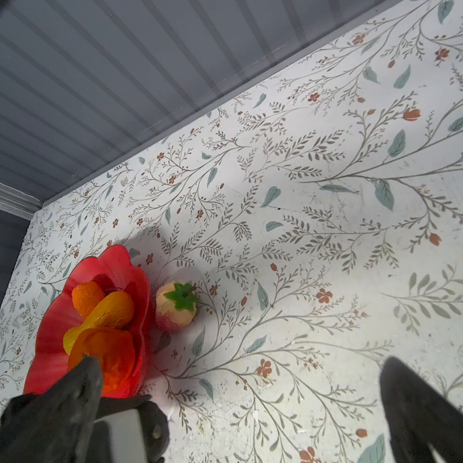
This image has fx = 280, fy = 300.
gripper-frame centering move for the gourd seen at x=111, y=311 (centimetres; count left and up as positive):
(+17.2, -19.4)
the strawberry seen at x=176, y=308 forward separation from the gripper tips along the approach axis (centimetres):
17.5
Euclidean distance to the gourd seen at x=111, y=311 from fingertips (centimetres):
34.2
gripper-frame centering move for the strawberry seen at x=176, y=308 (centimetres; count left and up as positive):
(+7.1, -14.3)
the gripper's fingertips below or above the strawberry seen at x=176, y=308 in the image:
below
